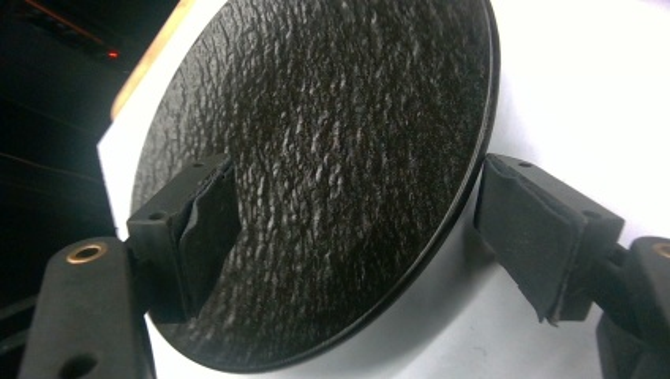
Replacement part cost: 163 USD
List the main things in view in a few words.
Black textured disc, gripper fingers, white surface
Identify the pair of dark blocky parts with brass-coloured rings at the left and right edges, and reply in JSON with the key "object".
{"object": "gripper fingers"}
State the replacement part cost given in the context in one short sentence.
The replacement part costs 163 USD.
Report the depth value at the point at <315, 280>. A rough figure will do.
123 millimeters.
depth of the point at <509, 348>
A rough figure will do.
97 millimeters.
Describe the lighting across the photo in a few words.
Bright on the right, dark at upper left
